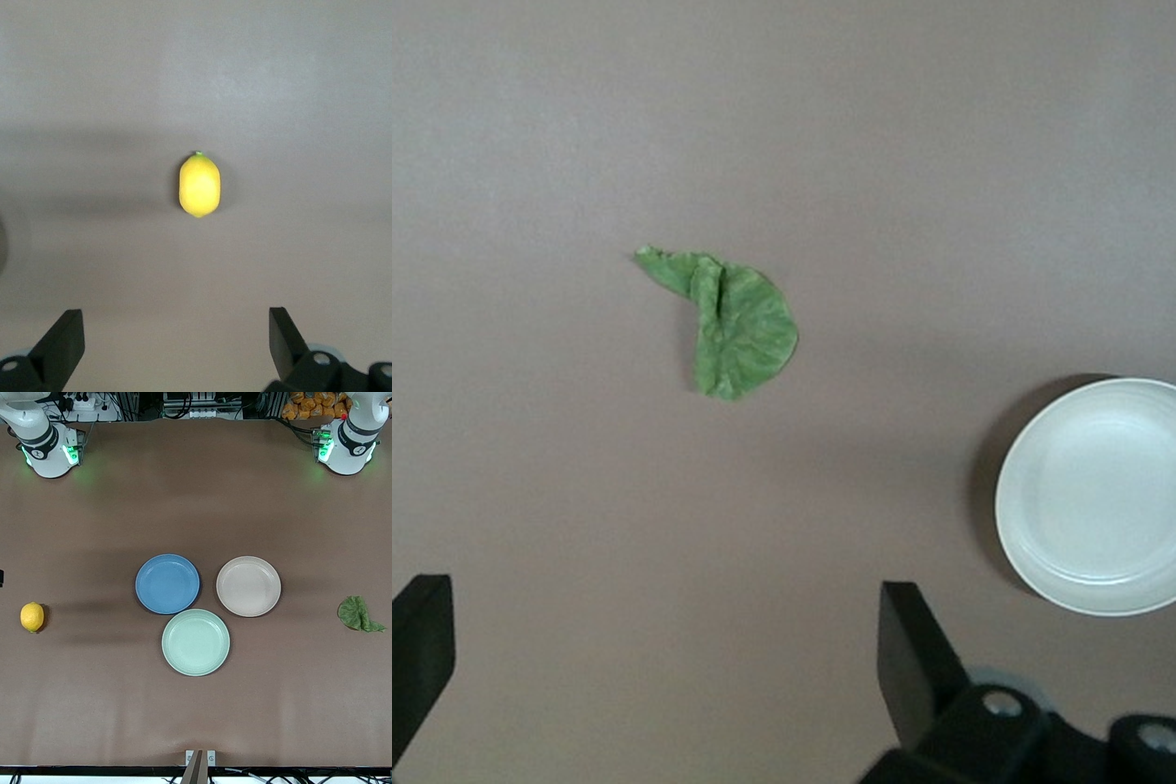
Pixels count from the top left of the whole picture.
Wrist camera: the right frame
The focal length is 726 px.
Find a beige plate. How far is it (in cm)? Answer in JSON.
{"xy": [1119, 495], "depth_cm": 59.1}
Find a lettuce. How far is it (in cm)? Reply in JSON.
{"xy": [745, 332], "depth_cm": 58.1}
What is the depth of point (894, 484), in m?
0.60
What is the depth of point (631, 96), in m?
0.56
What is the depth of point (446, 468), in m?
0.61
